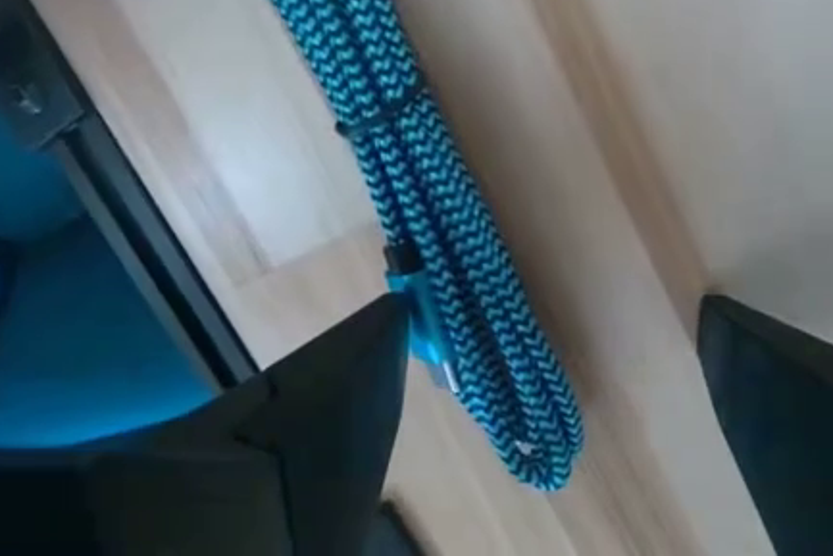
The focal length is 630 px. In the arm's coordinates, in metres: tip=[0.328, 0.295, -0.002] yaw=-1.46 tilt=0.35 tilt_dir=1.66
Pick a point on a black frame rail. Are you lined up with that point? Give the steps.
Black frame rail: at (131, 249)
Spot straight below the gripper: (568, 309)
Error right in the picture ≈ -0.098 m
Error up in the picture ≈ -0.001 m
Picture right, in the arm's axes = (cos(yaw), sin(yaw)) = (cos(-1.46), sin(-1.46)) = (0.111, -0.994)
Picture up, in the arm's axes = (-sin(yaw), cos(yaw)) = (0.994, 0.111)
Move = error right × picture right + error up × picture up = -0.098 × (0.111, -0.994) + (-0.001) × (0.994, 0.111) = (-0.012, 0.097) m
Goal = tip + move = (0.328, 0.295) + (-0.012, 0.097) = (0.316, 0.392) m
Distance to move = √((-0.012)² + 0.097²) = 0.098 m
Lined up (within 0.02 m)? 0.098 ≥ 0.02, so no
